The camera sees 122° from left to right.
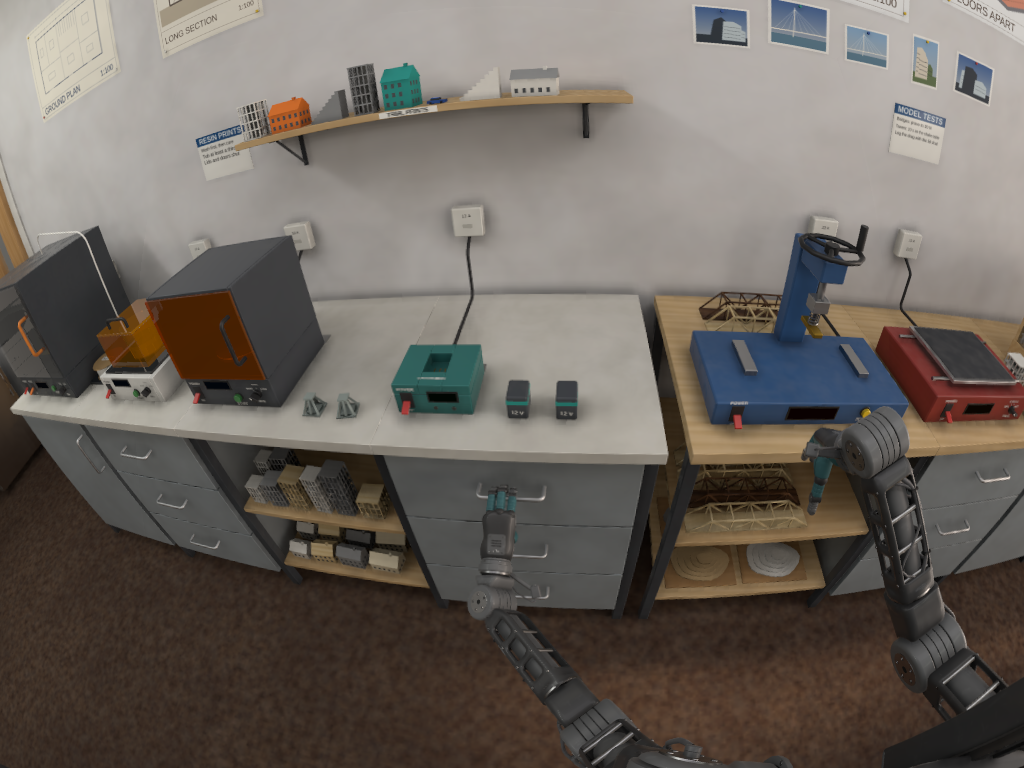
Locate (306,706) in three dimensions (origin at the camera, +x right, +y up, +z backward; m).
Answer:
(-0.672, -1.055, -1.227)

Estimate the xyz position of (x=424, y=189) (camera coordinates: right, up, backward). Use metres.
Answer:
(-0.244, 0.543, -1.255)

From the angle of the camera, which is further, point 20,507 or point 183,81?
point 20,507

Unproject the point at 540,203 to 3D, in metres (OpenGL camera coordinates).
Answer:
(0.078, 0.492, -1.248)

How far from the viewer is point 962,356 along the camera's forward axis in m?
0.859

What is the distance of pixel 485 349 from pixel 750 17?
1108 mm

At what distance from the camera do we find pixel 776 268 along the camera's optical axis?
1.262 meters

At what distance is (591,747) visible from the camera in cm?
49.7

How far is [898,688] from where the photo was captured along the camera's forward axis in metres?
1.018

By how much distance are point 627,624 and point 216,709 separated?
4.815 ft

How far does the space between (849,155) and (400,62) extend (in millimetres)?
1244

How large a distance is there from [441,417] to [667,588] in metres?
0.916

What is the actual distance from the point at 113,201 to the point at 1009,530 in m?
3.576

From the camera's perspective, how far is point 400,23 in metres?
0.959

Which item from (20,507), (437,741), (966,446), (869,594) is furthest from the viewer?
(20,507)

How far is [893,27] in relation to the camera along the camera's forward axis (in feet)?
2.413

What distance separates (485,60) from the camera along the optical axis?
1013 mm

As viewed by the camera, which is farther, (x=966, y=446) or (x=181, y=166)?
(x=181, y=166)

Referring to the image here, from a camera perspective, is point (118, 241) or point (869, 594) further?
point (118, 241)

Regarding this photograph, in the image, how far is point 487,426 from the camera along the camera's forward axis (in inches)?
38.69

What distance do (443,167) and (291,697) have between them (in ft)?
5.652

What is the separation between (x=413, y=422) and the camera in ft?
3.308

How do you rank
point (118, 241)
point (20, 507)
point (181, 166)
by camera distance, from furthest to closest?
1. point (20, 507)
2. point (118, 241)
3. point (181, 166)
